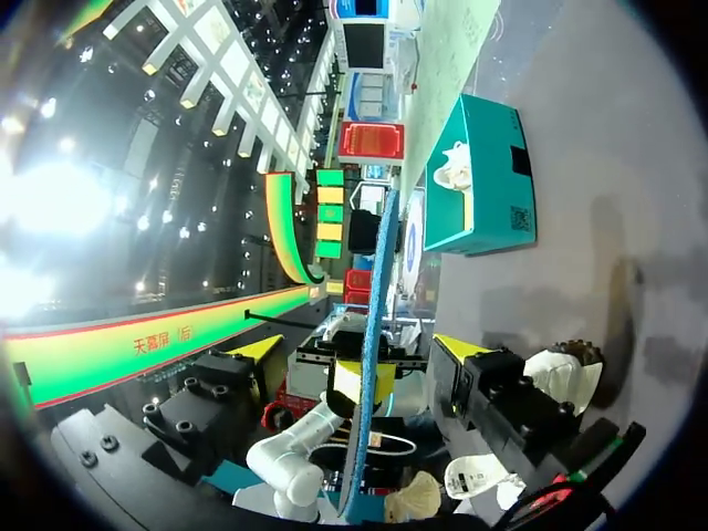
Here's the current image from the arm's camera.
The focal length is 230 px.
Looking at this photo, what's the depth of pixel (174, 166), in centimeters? approx. 413.4 cm
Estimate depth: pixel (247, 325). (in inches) approx. 270.4 in
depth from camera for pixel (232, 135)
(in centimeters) approx. 575.2 cm
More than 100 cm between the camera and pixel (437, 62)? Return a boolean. true
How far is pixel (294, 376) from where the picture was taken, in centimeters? approx. 501.6 cm
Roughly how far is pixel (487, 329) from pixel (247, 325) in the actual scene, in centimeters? approx. 782.7 cm
